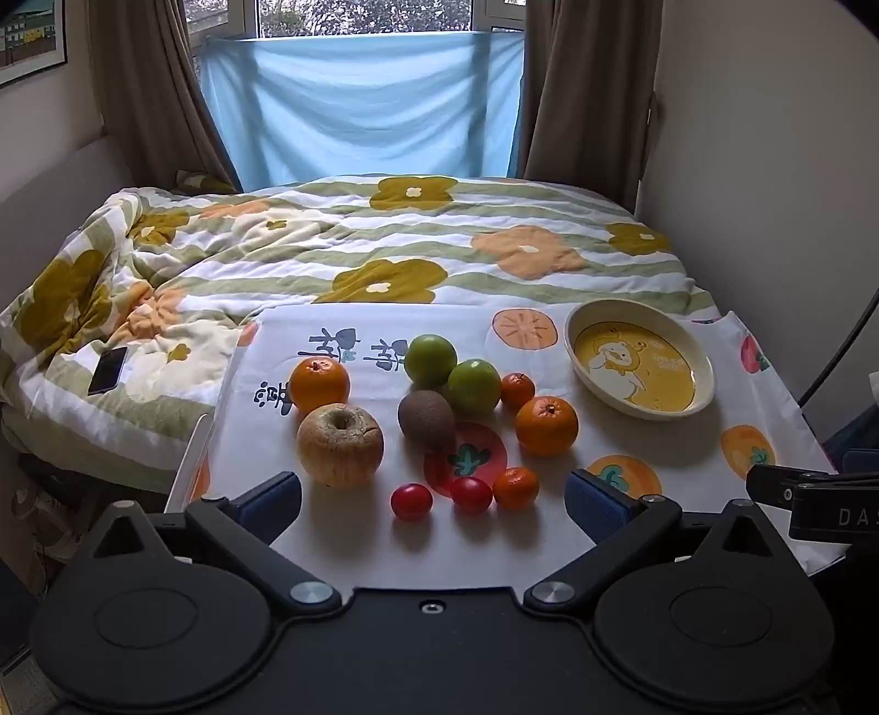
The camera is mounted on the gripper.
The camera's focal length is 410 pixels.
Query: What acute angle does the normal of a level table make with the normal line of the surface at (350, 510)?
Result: 0°
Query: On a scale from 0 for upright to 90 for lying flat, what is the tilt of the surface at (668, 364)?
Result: 86°
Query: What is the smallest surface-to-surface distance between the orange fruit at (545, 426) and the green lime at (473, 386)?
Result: 1 inch
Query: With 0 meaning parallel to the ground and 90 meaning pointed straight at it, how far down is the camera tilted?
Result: 44°
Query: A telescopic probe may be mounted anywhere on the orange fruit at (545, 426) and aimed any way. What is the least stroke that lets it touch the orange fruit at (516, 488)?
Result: 1 inch
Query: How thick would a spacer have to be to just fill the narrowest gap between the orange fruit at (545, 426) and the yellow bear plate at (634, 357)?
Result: 2 inches
